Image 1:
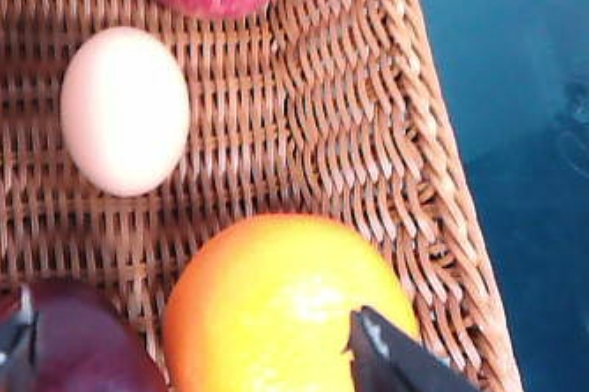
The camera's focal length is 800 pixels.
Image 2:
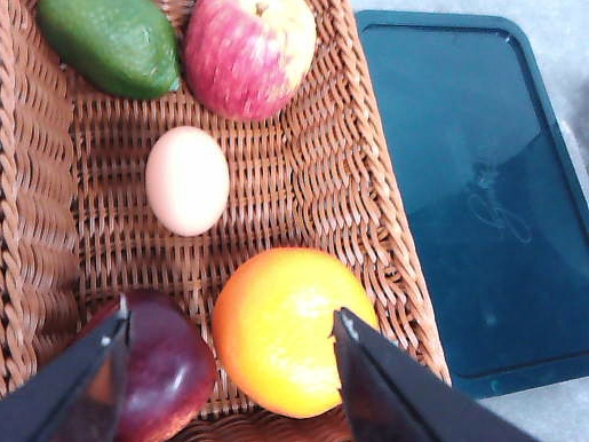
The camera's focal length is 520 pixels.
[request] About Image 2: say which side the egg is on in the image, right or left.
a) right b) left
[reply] b) left
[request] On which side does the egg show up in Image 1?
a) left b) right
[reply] a) left
